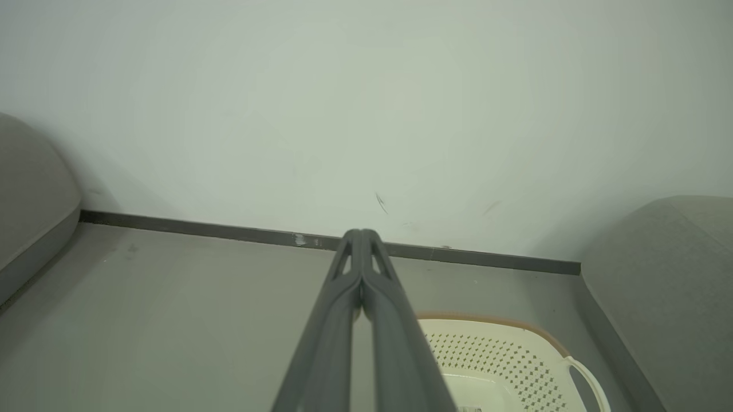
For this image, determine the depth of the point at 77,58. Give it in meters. 0.511 m or so.
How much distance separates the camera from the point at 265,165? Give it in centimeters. Somewhere near 62.2 cm.
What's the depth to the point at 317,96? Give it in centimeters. Estimated at 52.7 cm.
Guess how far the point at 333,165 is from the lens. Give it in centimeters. Close to 61.1 cm.
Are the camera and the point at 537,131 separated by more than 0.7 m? No.
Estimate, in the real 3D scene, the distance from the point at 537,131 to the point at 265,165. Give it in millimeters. Looks like 561 mm.
